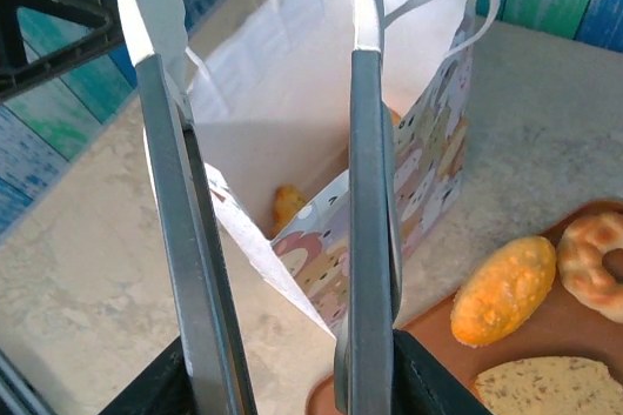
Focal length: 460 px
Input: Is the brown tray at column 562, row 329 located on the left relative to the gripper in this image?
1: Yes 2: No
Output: 2
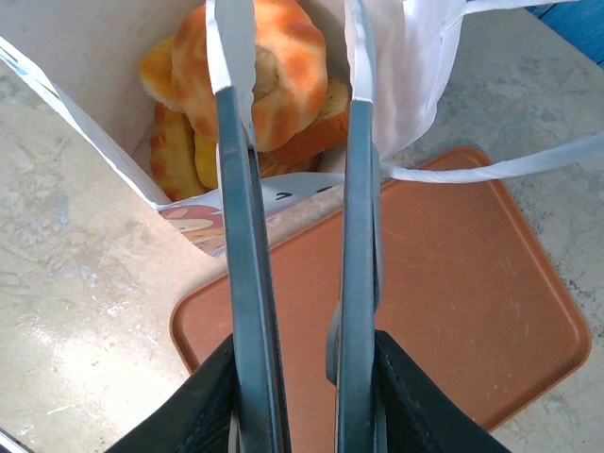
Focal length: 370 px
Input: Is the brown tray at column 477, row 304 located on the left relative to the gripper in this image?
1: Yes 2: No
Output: 2
